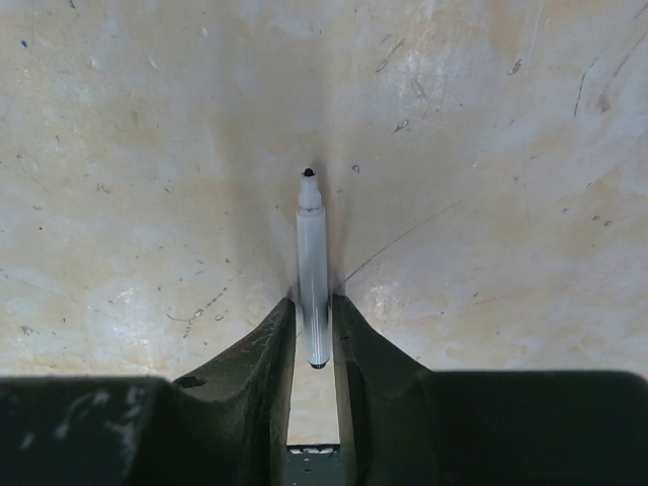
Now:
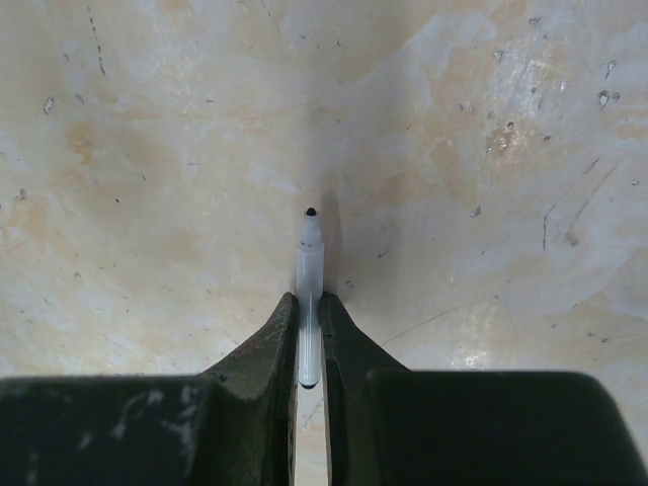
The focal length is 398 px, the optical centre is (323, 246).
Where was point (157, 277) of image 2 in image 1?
[88, 173]
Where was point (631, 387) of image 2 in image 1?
[617, 273]
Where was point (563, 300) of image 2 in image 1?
[579, 179]
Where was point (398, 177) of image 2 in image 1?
[435, 16]
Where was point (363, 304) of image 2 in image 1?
[371, 196]
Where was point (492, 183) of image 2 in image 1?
[539, 28]
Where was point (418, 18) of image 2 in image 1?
out of view
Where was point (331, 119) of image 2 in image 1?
out of view
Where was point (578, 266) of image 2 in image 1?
[602, 137]
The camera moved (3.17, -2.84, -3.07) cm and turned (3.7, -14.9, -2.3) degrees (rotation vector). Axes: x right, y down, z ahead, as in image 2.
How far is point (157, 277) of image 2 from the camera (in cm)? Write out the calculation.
Same point in image 1: (88, 173)
Lens distortion: small
With the camera's turn undone = (88, 173) rotated by (-3.7, 14.9, 2.3) degrees = (215, 199)
Parallax in y = 199 − 277 = -78 px
Pixels from centre = 199 − 246 = -47 px
Depth = (focal length × move down − pixels from centre × move ahead) / parallax = (398 × (-2.84) − (-47) × (-3.07)) / (-78) = (-1130.32 − 144.29) / (-78) = -1274.61 / (-78) = 16.3 cm
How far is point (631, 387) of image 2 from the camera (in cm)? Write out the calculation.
Same point in image 1: (617, 273)
Lens distortion: small
With the camera's turn undone = (617, 273) rotated by (-3.7, 14.9, 2.3) degrees = (822, 329)
Parallax in x = 822 − 631 = 191 px
Pixels from centre = 822 − 323 = 499 px
Depth = (focal length × move right − pixels from centre × move ahead) / parallax = (398 × 3.17 − 499 × (-3.07)) / 191 = (1261.66 − (-1531.93)) / 191 = 2793.59 / 191 = 14.6 cm
